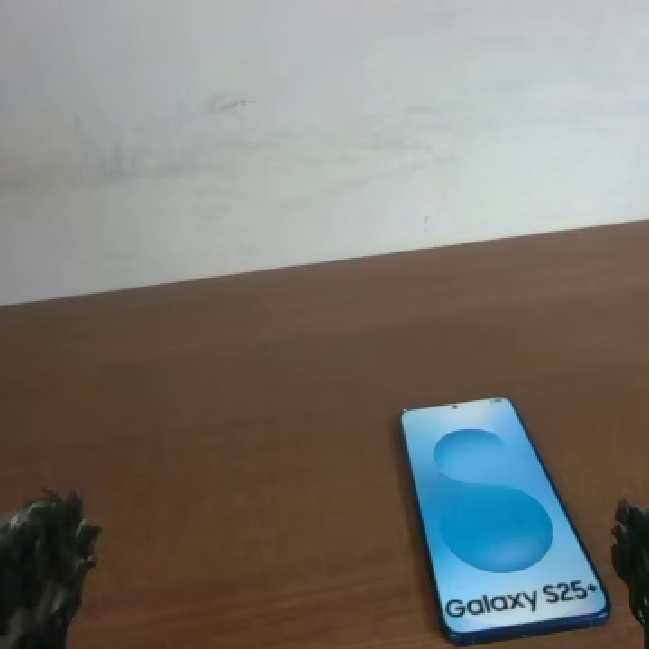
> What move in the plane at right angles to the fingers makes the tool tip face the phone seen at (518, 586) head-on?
Jog 0.07 m to the right and 0.15 m down.
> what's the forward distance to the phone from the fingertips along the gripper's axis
0.12 m or so.
